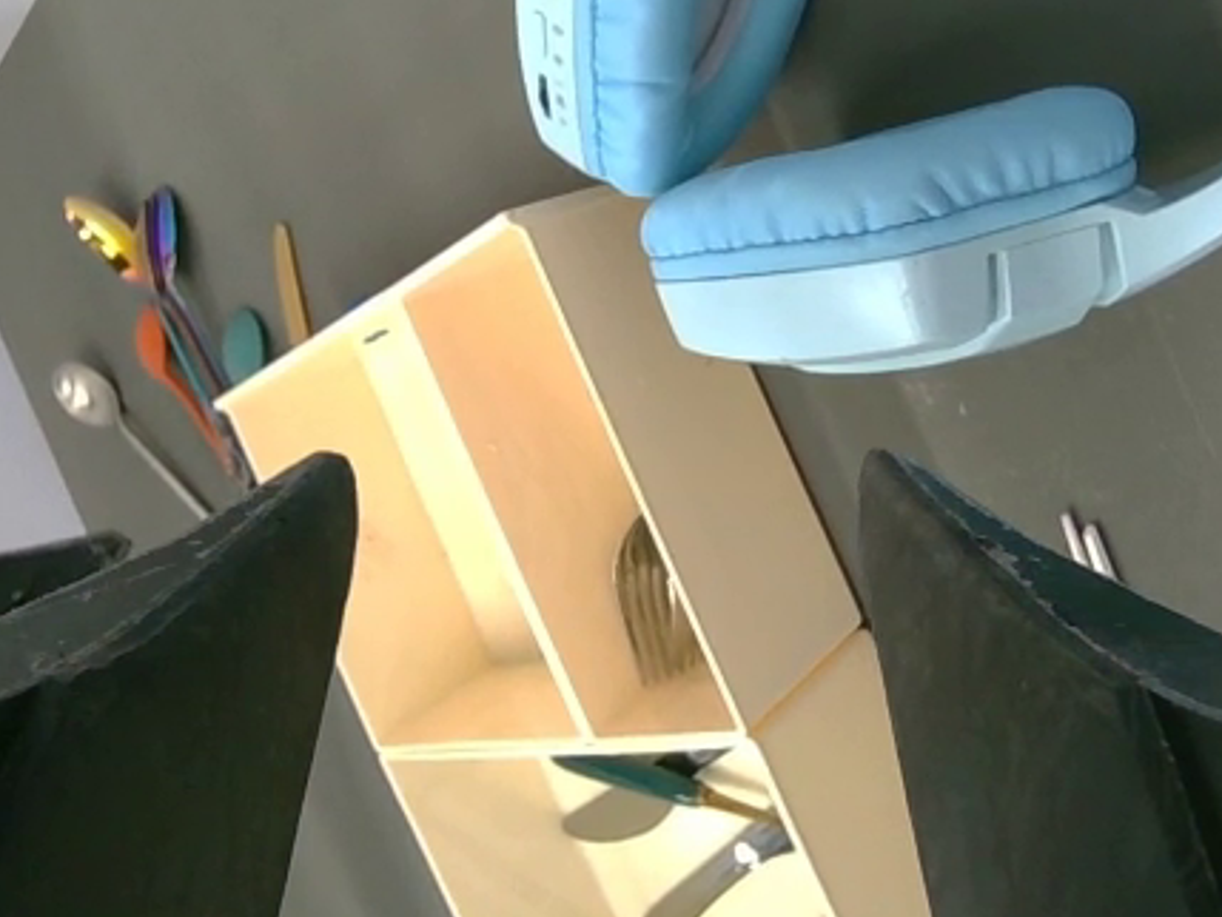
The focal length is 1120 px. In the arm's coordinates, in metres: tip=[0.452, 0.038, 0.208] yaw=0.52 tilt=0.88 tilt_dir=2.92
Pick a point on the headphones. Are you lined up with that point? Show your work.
Headphones: pixel (952, 237)
Spot straight below the gripper: (951, 303)
Error right in the image ≈ -0.001 m
Error up in the image ≈ 0.012 m
Image right, in the arm's axes = (cos(yaw), sin(yaw)) = (cos(0.52), sin(0.52)) = (0.868, 0.497)
Image up, in the arm's axes = (-sin(yaw), cos(yaw)) = (-0.497, 0.868)
Move = error right × image right + error up × image up = -0.001 × (0.868, 0.497) + 0.012 × (-0.497, 0.868) = (-0.007, 0.010) m
Target = tip + move = (0.452, 0.038) + (-0.007, 0.010) = (0.445, 0.048) m
Length of the move = √((-0.007)² + 0.010²) = 0.012 m
Lined up (within 0.02 m)? 0.012 < 0.02, so yes
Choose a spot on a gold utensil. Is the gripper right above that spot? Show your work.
Gold utensil: pixel (662, 636)
Spot straight below the gripper: (951, 303)
Error right in the image ≈ -0.120 m
Error up in the image ≈ -0.163 m
Image right, in the arm's axes = (cos(yaw), sin(yaw)) = (cos(0.52), sin(0.52)) = (0.868, 0.497)
Image up, in the arm's axes = (-sin(yaw), cos(yaw)) = (-0.497, 0.868)
Move = error right × image right + error up × image up = -0.120 × (0.868, 0.497) + (-0.163) × (-0.497, 0.868) = (-0.023, -0.201) m
Target = tip + move = (0.452, 0.038) + (-0.023, -0.201) = (0.429, -0.163) m
Length of the move = √((-0.023)² + (-0.201)²) = 0.202 m
Lined up (within 0.02 m)? 0.202 ≥ 0.02, so no
